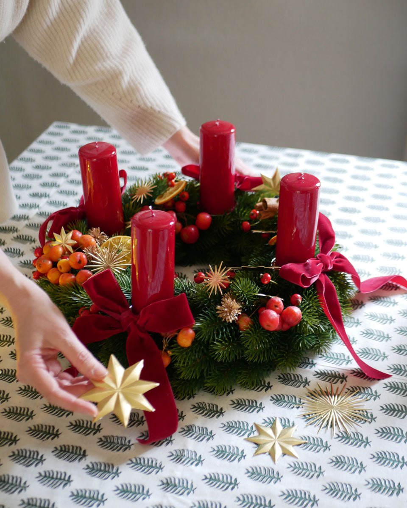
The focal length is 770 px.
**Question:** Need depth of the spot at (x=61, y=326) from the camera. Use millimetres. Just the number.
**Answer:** 897

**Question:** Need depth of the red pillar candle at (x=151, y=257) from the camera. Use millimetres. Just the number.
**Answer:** 942

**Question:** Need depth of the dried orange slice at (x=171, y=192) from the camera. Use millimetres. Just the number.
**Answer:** 1198

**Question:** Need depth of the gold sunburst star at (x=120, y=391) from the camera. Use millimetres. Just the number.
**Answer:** 864

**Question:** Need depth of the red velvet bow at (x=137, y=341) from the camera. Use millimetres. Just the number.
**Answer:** 958

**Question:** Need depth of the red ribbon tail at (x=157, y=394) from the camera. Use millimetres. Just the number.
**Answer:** 933

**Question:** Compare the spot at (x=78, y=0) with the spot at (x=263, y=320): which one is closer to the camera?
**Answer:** spot at (x=263, y=320)

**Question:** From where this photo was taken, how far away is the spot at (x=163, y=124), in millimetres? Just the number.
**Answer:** 1334

